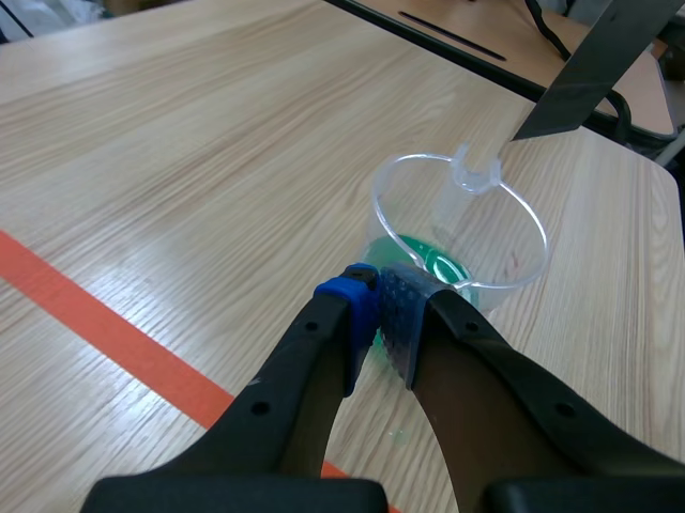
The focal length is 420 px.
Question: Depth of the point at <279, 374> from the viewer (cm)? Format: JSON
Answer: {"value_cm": 7.6}

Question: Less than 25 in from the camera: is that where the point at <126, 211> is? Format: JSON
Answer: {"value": true}

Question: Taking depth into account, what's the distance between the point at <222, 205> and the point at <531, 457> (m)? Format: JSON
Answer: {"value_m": 0.262}

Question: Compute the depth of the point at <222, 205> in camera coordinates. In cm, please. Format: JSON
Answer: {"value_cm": 28.9}

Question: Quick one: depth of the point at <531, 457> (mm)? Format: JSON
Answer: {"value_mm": 65}

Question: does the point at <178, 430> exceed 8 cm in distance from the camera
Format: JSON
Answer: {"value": true}

